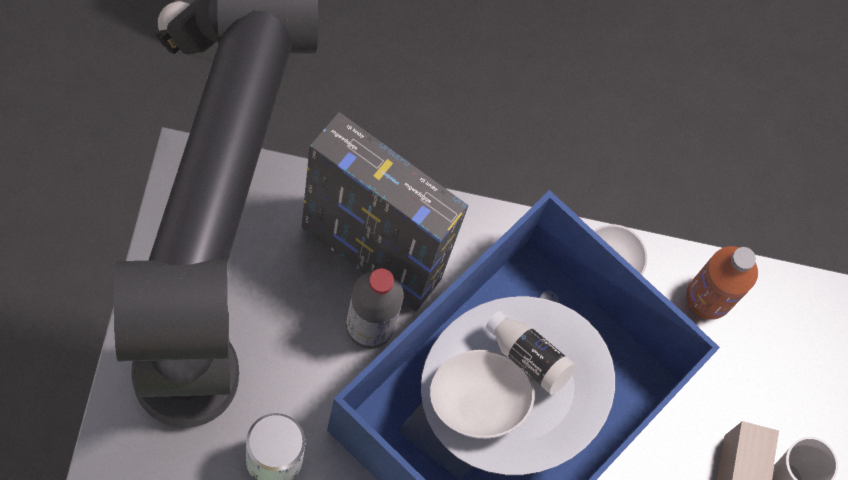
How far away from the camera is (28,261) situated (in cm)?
303.2

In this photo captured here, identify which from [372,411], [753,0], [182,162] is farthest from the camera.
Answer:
[753,0]

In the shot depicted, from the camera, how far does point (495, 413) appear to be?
6.598 feet

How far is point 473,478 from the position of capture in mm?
2086

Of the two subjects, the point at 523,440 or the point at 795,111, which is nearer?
the point at 523,440

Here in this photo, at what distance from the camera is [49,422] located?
2.929 metres

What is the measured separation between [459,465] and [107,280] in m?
1.224

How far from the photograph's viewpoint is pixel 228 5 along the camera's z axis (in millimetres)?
1808

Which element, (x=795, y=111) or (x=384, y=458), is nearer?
(x=384, y=458)

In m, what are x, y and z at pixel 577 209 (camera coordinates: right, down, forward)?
(0.312, -0.062, 3.194)

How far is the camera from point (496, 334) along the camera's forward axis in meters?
2.015

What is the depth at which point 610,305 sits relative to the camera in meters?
2.156

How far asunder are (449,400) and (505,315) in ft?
0.429

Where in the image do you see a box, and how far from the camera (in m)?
(379, 209), 1.939 m

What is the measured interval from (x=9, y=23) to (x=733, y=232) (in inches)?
60.53

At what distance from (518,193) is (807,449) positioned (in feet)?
3.986

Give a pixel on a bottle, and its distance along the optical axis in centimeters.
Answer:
(531, 352), 198.1 centimeters

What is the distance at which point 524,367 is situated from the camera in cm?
199.0

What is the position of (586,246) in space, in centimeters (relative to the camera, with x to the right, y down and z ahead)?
(21.5, 0.9, 207.8)
